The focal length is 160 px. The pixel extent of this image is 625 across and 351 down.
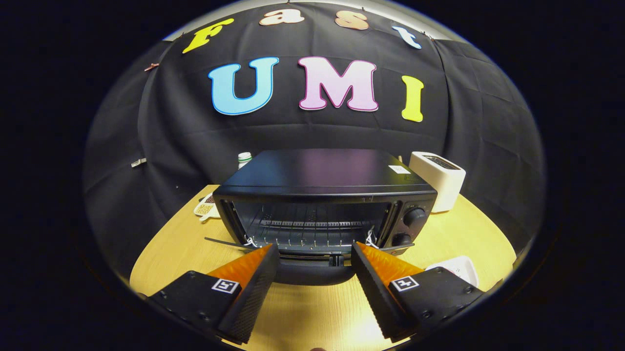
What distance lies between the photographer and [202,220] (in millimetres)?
369

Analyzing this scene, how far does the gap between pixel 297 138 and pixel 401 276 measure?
0.661m

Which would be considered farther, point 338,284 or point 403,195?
point 338,284

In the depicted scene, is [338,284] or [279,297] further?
[338,284]

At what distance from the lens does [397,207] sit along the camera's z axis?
203mm

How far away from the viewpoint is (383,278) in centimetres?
7.8

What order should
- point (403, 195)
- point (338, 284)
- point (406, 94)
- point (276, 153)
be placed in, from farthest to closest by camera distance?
point (406, 94), point (276, 153), point (338, 284), point (403, 195)

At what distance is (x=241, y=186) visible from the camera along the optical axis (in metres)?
0.203

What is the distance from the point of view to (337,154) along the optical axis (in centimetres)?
32.1

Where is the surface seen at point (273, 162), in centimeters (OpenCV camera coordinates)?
(-8.0, -4.1, 28.5)

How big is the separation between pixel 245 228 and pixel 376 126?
70.3cm

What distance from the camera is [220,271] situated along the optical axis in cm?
8.0

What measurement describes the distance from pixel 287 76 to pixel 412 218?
2.299ft

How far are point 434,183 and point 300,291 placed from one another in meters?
0.460

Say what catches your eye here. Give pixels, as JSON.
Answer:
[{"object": "green cap band", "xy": [244, 159]}]

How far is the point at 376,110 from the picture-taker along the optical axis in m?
0.637

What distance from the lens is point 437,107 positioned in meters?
0.653

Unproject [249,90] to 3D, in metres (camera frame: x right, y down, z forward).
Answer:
(-0.281, -0.441, 0.523)
